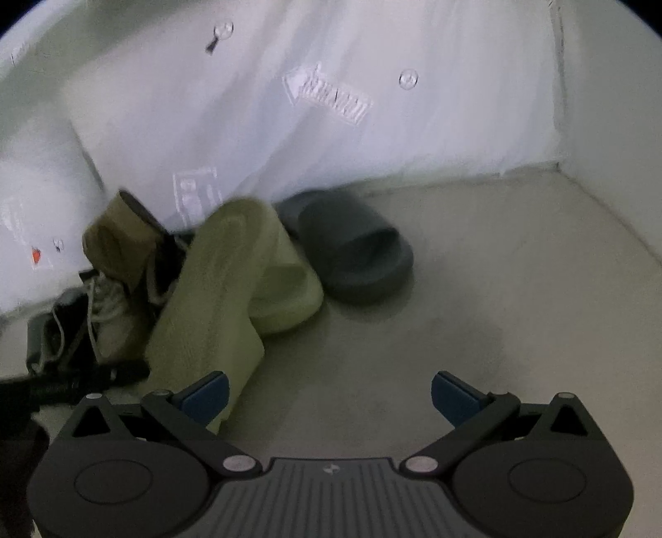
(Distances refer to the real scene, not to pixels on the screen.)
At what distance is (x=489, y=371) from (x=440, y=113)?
1.243 ft

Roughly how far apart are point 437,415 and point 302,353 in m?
0.141

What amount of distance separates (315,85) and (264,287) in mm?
290

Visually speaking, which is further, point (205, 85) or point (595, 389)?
point (205, 85)

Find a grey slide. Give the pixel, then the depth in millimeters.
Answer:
[352, 252], 322 millimeters

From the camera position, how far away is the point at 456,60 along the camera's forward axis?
1.079ft

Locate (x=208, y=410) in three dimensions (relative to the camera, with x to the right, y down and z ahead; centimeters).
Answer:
(-5.0, 4.4, 10.7)

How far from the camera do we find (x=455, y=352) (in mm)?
266

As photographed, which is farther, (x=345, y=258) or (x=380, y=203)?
(x=380, y=203)

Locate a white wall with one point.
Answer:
[621,103]

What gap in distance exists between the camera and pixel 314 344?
0.993 ft

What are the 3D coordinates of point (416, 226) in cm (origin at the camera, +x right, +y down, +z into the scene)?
(10.8, -9.8, 40.5)

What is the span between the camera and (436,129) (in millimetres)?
413

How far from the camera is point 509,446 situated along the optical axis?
0.182 ft

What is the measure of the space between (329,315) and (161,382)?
18.2 cm

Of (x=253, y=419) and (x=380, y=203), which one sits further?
(x=380, y=203)

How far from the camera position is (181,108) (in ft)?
1.120

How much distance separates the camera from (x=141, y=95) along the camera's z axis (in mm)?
309

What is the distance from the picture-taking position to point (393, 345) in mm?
285
